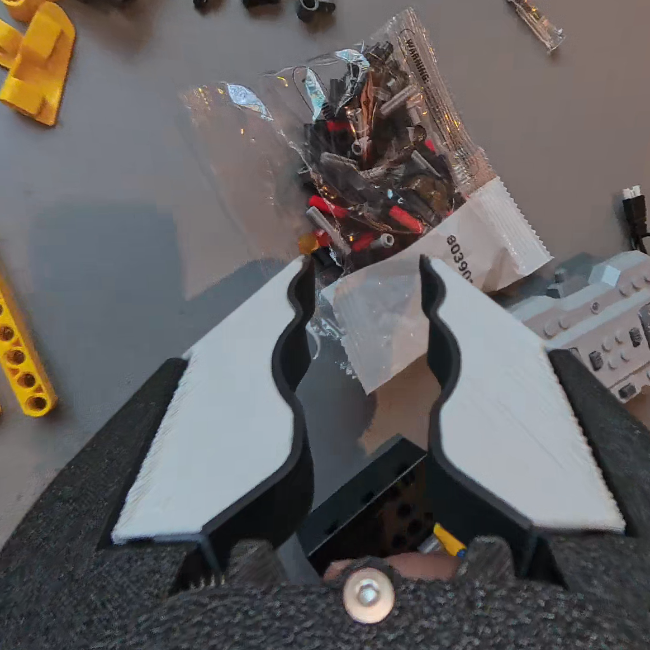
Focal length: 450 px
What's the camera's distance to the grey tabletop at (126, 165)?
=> 166 millimeters
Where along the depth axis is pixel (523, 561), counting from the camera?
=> 63 millimeters
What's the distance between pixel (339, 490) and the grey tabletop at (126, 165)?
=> 146 millimeters
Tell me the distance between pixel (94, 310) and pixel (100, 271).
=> 14 millimeters
